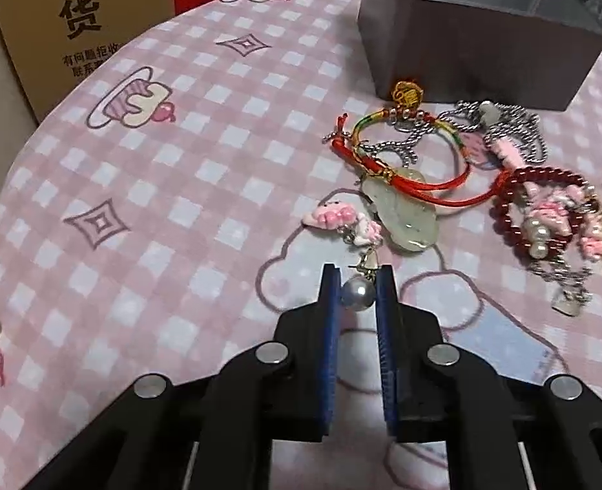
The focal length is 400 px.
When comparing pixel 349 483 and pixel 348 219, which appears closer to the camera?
pixel 349 483

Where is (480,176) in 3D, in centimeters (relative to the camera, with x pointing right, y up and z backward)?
(9.2, 3.3, -18.7)

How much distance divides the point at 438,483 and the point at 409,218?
0.111 metres

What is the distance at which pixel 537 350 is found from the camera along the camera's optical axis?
0.144m

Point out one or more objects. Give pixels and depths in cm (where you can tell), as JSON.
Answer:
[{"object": "grey divided box", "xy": [478, 39], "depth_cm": 17.2}, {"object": "pink charm earring", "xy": [339, 221], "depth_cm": 16.5}, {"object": "multicoloured string bracelet", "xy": [407, 132]}, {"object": "jade pendant", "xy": [402, 216], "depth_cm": 16.8}, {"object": "pink checked tablecloth", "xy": [148, 194], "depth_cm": 17.2}, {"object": "dark red bead bracelet", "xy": [539, 200]}]

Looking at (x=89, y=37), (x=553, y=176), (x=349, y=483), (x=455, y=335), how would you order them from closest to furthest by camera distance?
(x=349, y=483), (x=455, y=335), (x=553, y=176), (x=89, y=37)

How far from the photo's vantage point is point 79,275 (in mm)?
151

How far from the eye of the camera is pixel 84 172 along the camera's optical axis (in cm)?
17.5

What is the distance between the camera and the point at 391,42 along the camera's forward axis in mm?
182

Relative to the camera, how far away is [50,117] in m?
0.192

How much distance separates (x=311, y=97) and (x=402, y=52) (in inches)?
2.20

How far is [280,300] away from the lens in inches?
6.03

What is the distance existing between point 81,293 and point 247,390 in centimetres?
11.2

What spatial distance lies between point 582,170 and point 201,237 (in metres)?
0.216

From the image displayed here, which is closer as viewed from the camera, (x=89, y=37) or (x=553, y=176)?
(x=553, y=176)

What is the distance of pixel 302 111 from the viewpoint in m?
0.202

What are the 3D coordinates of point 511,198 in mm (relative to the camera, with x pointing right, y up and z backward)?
(101, 20, -173)

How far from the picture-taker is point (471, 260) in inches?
6.48
